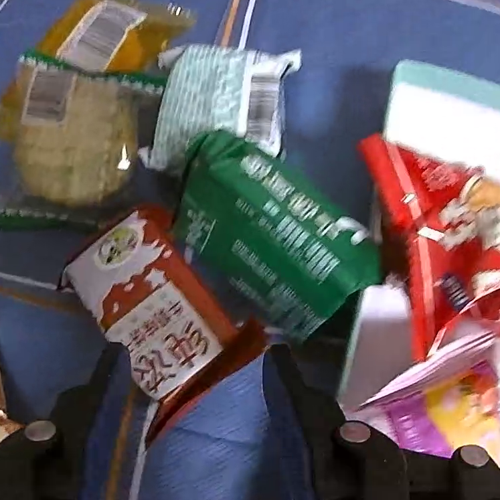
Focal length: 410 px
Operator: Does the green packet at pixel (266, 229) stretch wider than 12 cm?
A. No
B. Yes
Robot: A
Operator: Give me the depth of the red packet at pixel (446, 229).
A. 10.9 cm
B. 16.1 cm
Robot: A
